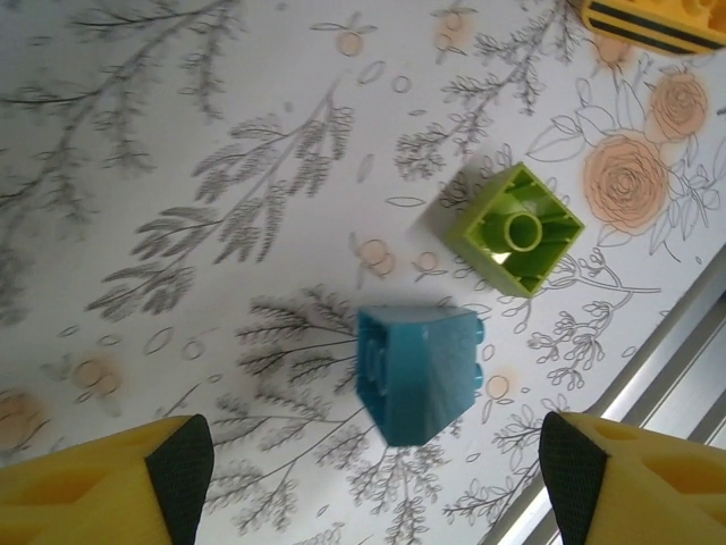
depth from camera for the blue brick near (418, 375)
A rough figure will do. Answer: 11 centimetres
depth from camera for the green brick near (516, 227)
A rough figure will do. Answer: 15 centimetres
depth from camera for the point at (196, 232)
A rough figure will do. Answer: 15 centimetres
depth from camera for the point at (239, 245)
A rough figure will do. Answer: 15 centimetres
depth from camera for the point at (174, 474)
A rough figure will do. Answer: 8 centimetres
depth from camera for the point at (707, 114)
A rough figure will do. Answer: 18 centimetres
